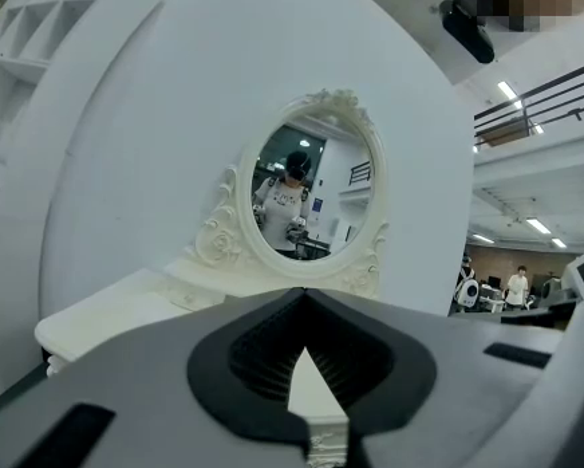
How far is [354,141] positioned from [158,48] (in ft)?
2.980

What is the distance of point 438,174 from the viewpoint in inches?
32.01

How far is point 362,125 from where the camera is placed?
673mm

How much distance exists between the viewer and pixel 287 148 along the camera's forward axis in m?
0.668

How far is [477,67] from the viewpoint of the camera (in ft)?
8.079

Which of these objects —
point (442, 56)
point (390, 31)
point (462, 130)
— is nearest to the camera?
point (390, 31)

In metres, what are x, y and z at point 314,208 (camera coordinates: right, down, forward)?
(0.078, -0.089, 0.714)

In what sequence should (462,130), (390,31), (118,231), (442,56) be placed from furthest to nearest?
1. (442,56)
2. (462,130)
3. (390,31)
4. (118,231)

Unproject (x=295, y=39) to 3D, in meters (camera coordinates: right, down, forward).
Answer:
(0.003, -0.809, 0.610)

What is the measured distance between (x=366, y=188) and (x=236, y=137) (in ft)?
1.714

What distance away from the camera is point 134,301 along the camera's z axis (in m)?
0.448

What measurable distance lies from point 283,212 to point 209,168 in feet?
0.956

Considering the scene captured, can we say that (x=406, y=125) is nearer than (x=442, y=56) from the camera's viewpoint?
Yes

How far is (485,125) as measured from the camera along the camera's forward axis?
2.396 metres

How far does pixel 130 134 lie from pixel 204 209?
1.315 feet

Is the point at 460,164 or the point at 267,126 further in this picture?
the point at 460,164

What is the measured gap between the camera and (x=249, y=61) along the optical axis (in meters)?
0.598

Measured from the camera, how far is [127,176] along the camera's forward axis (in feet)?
1.916

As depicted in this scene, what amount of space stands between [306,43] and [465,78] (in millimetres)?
5314

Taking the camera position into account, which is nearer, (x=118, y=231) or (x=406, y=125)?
(x=118, y=231)

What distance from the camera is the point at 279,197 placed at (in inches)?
26.95

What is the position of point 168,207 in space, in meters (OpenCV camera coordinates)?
(-0.413, -0.075, 0.620)

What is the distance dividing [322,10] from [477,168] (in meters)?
3.434
